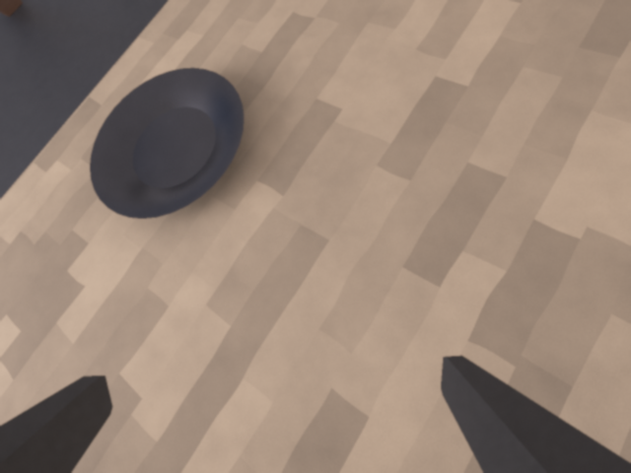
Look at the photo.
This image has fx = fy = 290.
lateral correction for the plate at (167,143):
left
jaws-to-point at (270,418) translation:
left by 1.5 centimeters, down by 9.5 centimeters and forward by 8.2 centimeters
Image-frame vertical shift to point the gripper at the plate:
up
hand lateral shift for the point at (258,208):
left by 2.8 centimeters
